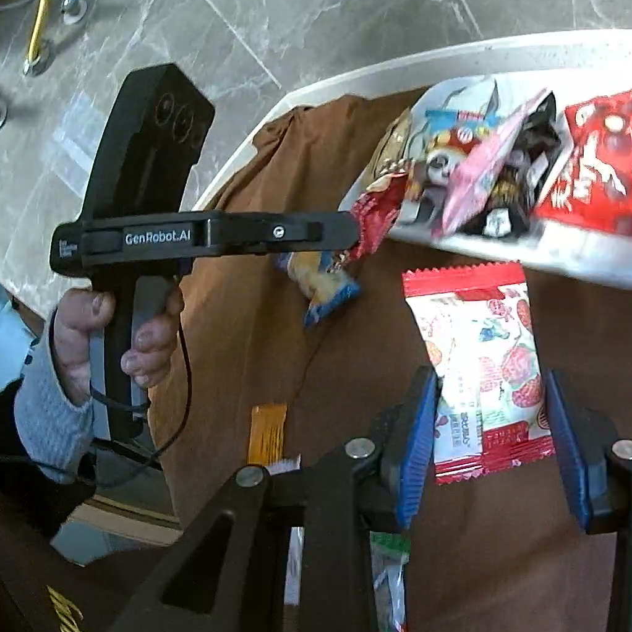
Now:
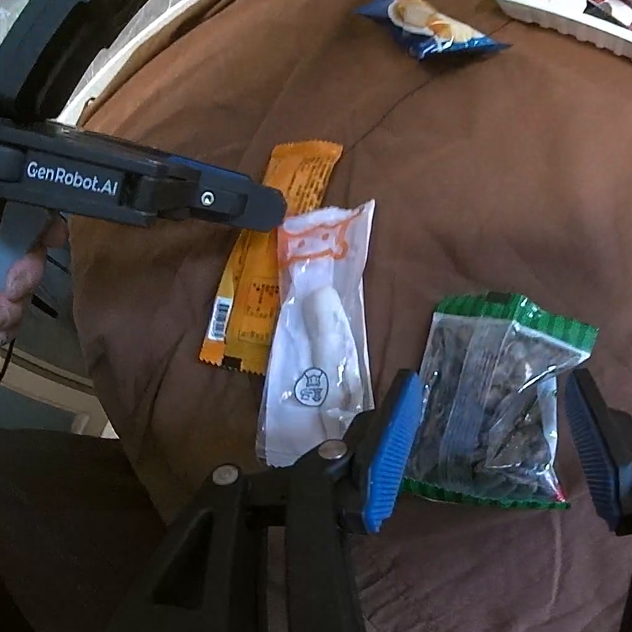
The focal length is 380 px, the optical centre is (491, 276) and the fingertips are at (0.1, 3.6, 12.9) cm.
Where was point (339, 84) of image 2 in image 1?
[276, 344]
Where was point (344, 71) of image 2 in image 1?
[278, 329]
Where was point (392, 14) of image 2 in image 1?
[290, 271]
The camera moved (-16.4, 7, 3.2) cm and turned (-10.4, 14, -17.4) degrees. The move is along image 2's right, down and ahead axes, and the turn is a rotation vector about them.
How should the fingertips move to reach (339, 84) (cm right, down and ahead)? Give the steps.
In image 1: (276, 344)
Lens distortion: too large to triangulate
Estimated depth: about 21.7 cm
Right of the camera: about -10.2 cm
Down from the camera: about -13.0 cm
Offset = (right, down, depth) - fingertips = (-10.2, -13.0, 21.7) - (0.1, 3.6, 12.9) = (-10.3, -16.6, 8.8) cm
Between the fingers? no
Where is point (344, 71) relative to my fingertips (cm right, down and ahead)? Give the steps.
In image 1: (278, 329)
Lens distortion: too large to triangulate
Estimated depth: about 22.3 cm
Right of the camera: about -10.3 cm
Down from the camera: about -14.4 cm
Offset = (right, down, depth) - fingertips = (-10.3, -14.4, 22.3) - (0.1, 3.6, 12.9) = (-10.4, -18.0, 9.4) cm
Between the fingers? no
